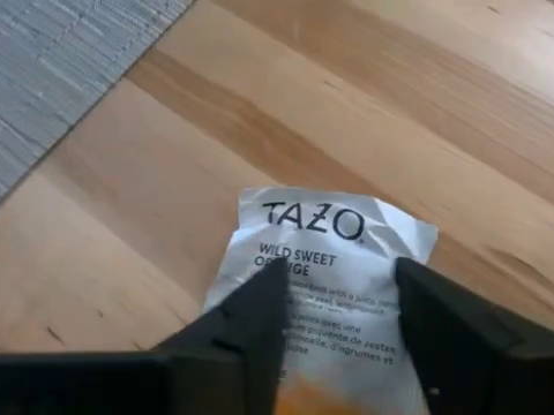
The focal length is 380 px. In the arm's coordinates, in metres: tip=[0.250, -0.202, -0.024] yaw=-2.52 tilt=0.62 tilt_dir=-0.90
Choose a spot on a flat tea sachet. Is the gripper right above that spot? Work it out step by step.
Flat tea sachet: at (323, 276)
Where the gripper would land: (349, 272)
Offset right in the image ≈ -0.008 m
Offset up in the image ≈ -0.002 m
Image right, in the arm's axes = (cos(yaw), sin(yaw)) = (cos(-2.52), sin(-2.52)) = (-0.813, -0.582)
Image up, in the arm's axes = (-sin(yaw), cos(yaw)) = (0.582, -0.813)
Move = offset right × image right + offset up × image up = -0.008 × (-0.813, -0.582) + (-0.002) × (0.582, -0.813) = (0.005, 0.006) m
Target = tip + move = (0.250, -0.202) + (0.005, 0.006) = (0.255, -0.196) m
Length of the move = √(0.005² + 0.006²) = 0.008 m
Lined up (within 0.02 m)? 0.008 < 0.02, so yes
